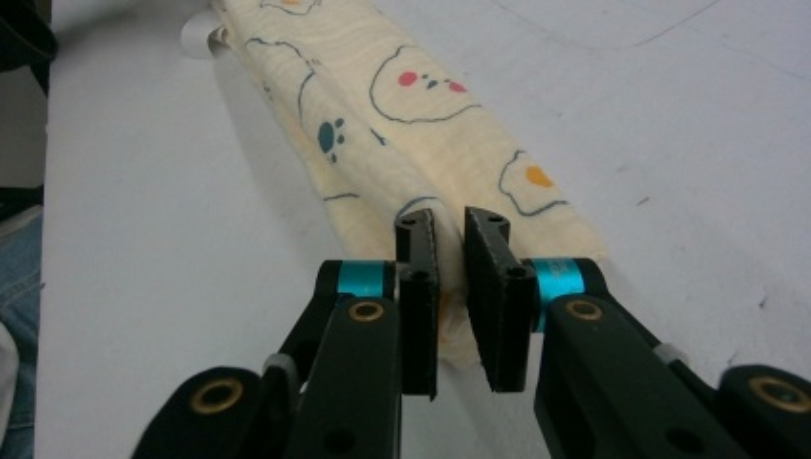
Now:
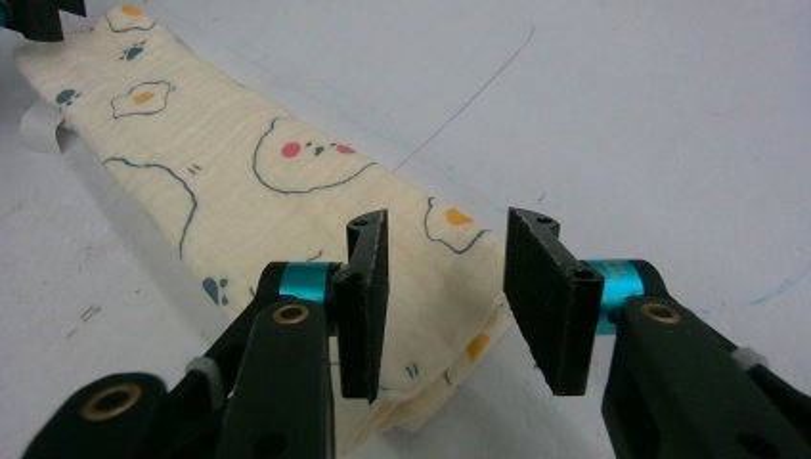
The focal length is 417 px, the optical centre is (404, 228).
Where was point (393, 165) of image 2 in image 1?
[657, 29]
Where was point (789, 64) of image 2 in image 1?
out of view
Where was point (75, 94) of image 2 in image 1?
out of view
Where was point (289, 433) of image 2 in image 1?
on the gripper
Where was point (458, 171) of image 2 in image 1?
[736, 36]
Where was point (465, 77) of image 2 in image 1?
out of view
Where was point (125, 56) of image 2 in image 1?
out of view
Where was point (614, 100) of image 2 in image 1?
out of view
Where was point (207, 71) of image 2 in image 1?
out of view
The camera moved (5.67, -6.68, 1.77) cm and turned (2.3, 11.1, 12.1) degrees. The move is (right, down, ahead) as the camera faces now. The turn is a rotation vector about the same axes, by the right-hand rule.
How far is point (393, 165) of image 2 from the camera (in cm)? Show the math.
Same point in image 1: (657, 29)
Lens distortion: small
Corrected for the turn = (657, 29) rotated by (-2.3, -11.1, -12.1) degrees = (515, 28)
Disparity in y = 28 - 165 = -137 px
Pixels from centre = 28 - 228 = -200 px
Depth = (focal length × move down - pixels from centre × move ahead) / disparity = (417 × (-6.68) - (-200) × 1.77) / (-137) = (-2785.56 - (-354)) / (-137) = -2431.56 / (-137) = 17.7 cm
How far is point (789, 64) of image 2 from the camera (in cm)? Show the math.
Same point in image 1: out of view, so can't triangulate
Depth by eye ≈ 16.0 cm
